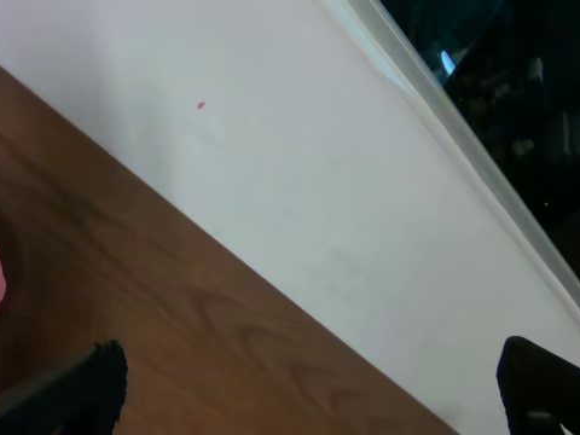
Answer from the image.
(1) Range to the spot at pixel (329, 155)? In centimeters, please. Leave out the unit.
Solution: 46.4
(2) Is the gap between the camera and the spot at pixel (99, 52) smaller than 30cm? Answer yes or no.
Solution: no
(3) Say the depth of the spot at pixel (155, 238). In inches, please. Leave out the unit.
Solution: 21.3
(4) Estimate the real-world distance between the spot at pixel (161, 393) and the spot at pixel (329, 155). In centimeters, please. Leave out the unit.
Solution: 34.2
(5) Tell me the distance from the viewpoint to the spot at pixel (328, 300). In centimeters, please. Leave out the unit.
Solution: 65.1
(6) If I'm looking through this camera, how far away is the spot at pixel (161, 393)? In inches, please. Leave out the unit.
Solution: 18.2
